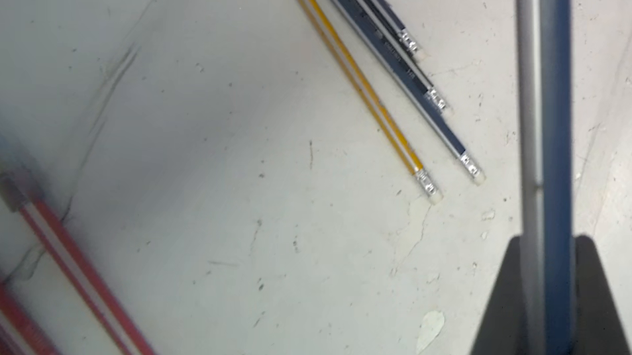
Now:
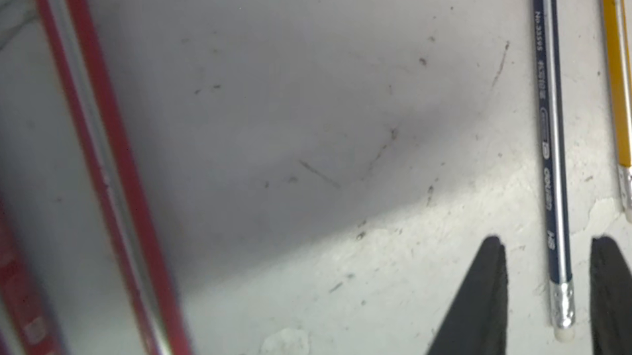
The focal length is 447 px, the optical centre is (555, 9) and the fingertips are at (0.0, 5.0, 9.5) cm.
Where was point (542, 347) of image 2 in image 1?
[411, 306]
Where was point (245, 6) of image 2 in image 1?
[149, 195]
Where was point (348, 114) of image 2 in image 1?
[228, 224]
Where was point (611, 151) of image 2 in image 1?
[406, 169]
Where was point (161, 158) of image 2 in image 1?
[131, 293]
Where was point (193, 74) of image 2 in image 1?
[133, 244]
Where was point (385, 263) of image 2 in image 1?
[282, 297]
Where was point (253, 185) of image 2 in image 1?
[186, 285]
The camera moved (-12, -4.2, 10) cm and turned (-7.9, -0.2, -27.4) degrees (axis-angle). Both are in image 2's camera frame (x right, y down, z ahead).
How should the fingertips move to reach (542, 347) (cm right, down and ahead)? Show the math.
In image 1: (411, 306)
Lens distortion: small
With the camera's turn undone = (411, 306) rotated by (7.9, 0.2, 27.4) degrees = (323, 136)
Parallax in x = 323 - 542 = -219 px
Pixels from centre = 323 - 555 = -232 px
Depth = (focal length · move right - pixels from centre · move ahead) / parallax = (447 · (-12) - (-232) · 10) / (-219) = (-5364 - (-2320)) / (-219) = -3044 / (-219) = 13.9 cm
Right of the camera ≈ -0.4 cm
Down from the camera ≈ 9.9 cm
Offset = (right, down, depth) - fingertips = (-0.4, 9.9, 13.9) - (0.0, 5.0, 9.5) = (-0.4, 4.9, 4.4) cm
Would the fingertips close on that exact spot? no
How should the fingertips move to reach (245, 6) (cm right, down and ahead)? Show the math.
In image 1: (149, 195)
Lens distortion: small, but non-square pixels can throw off triangulation
Depth by eye ≈ 11.1 cm
Right of the camera = (x - centre x) · depth / focal length = (245 - 555) · 11.1 / 447 = -7.7 cm
Down from the camera = (y - centre y) · depth / focal length = (6 - 9) · 11.1 / 447 = -0.1 cm
Offset = (right, down, depth) - fingertips = (-7.7, -0.1, 11.1) - (0.0, 5.0, 9.5) = (-7.7, -5.1, 1.6) cm
Would the fingertips close on that exact spot? no
